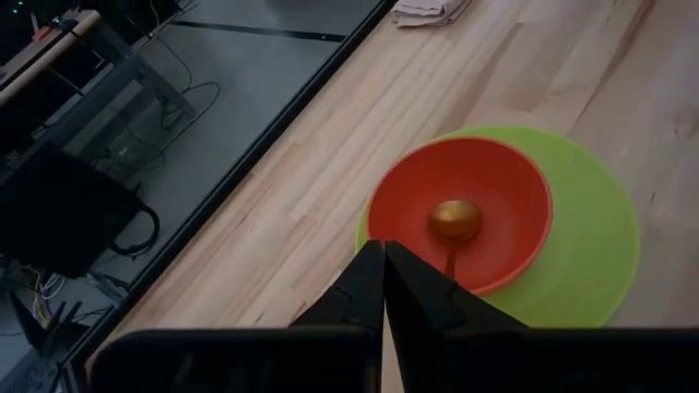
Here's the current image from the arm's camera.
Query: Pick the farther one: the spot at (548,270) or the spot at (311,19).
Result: The spot at (311,19) is farther.
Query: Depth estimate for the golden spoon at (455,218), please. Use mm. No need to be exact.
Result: Roughly 341 mm.
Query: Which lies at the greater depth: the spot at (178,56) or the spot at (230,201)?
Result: Probably the spot at (178,56).
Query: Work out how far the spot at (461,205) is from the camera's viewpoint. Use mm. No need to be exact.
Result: About 347 mm.
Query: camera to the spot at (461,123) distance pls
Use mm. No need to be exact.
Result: It's 451 mm away.
